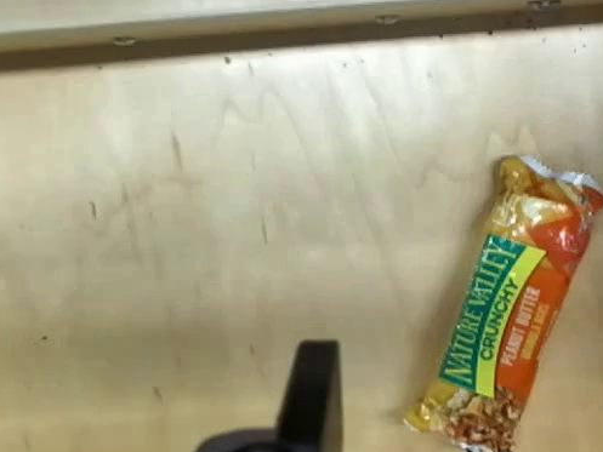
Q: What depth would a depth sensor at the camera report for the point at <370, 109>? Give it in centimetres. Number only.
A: 37.5
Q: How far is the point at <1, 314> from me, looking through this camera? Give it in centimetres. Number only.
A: 41.5
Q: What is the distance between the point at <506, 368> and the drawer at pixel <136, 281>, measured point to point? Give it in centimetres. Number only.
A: 16.7
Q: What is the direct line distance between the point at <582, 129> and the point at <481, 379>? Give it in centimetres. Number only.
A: 11.4
